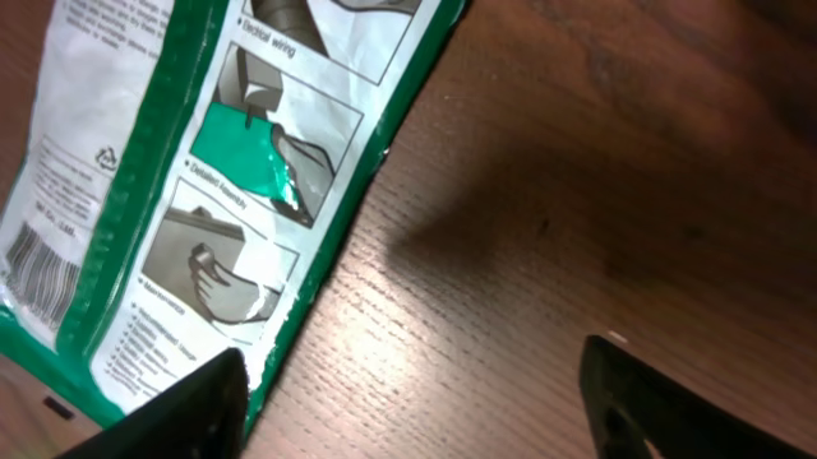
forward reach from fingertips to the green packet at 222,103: 5.9 cm
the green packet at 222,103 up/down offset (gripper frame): Up 5.3 cm
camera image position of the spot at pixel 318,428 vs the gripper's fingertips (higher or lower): Lower
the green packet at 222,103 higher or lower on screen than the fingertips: Higher
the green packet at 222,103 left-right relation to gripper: Left
